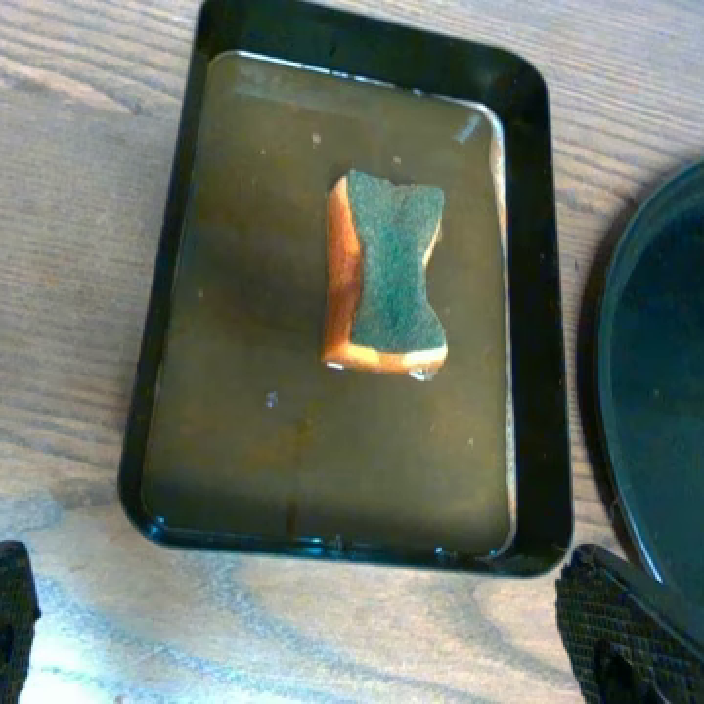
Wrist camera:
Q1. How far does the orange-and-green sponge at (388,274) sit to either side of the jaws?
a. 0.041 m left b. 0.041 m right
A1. b. 0.041 m right

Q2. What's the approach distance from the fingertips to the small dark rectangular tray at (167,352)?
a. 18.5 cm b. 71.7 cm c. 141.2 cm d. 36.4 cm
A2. a. 18.5 cm

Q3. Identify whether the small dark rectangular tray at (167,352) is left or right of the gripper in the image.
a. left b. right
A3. a. left

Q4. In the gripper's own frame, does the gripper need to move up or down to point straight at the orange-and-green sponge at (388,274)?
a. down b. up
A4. a. down

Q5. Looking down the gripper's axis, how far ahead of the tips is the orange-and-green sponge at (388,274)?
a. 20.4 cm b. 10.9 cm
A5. a. 20.4 cm

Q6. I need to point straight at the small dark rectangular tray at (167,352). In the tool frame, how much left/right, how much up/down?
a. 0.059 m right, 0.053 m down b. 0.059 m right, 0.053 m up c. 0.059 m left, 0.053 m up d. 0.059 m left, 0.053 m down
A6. d. 0.059 m left, 0.053 m down

